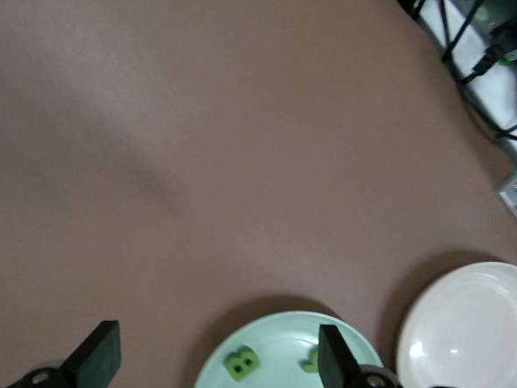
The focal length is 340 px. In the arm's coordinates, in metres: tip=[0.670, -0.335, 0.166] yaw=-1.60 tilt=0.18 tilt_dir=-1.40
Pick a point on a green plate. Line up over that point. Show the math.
Green plate: pixel (282, 344)
Where the gripper would land: (201, 268)
Gap right in the image ≈ 0.078 m
Gap up in the image ≈ -0.081 m
Image right, in the arm's axes = (cos(yaw), sin(yaw)) = (cos(-1.60), sin(-1.60)) = (-0.029, -1.000)
Image up, in the arm's axes = (-sin(yaw), cos(yaw)) = (1.000, -0.029)
Move = gap right · image right + gap up · image up = 0.078 · (-0.029, -1.000) + (-0.081) · (1.000, -0.029) = (-0.083, -0.076) m
New position = tip + move = (0.670, -0.335) + (-0.083, -0.076) = (0.587, -0.411) m
Length of the move = √((-0.083)² + (-0.076)²) = 0.113 m
Lined up already (within 0.02 m)? 0.113 ≥ 0.02, so no
